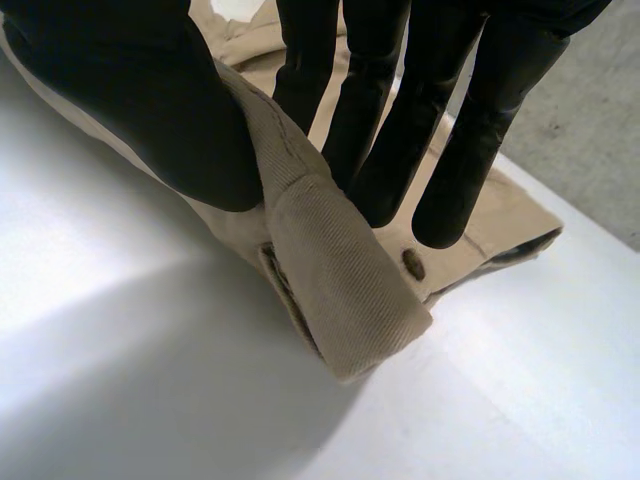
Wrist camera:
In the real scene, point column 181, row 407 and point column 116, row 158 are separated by 133 mm, point to point.
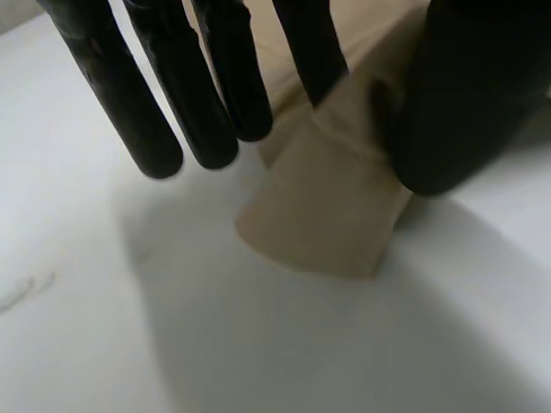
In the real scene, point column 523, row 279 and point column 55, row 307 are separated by 146 mm, point to point.
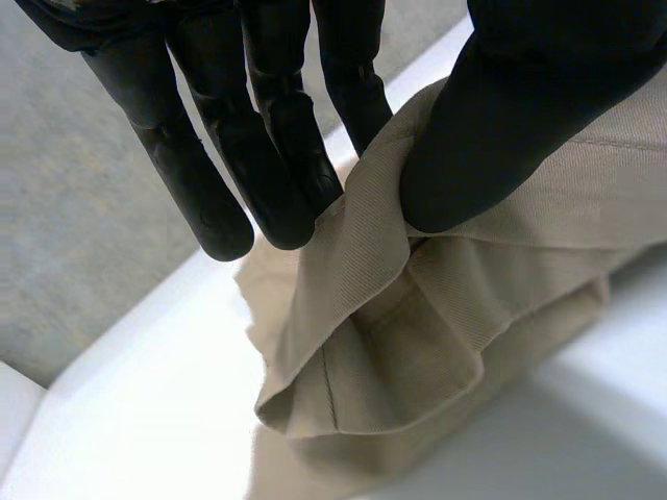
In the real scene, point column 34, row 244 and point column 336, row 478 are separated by 599 mm, point to point.
